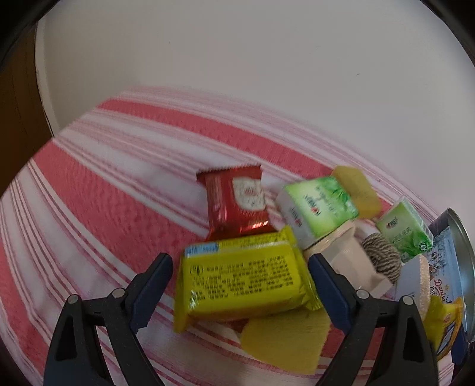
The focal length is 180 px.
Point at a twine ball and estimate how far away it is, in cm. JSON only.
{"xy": [381, 252], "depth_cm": 11.1}
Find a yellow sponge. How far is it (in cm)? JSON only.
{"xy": [353, 181], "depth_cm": 17.0}
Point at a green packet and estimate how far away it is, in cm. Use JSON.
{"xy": [315, 207], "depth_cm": 12.8}
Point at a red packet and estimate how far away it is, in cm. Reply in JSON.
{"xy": [234, 193], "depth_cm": 12.6}
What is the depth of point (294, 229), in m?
0.142
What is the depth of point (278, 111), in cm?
29.2
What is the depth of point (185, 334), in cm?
8.9
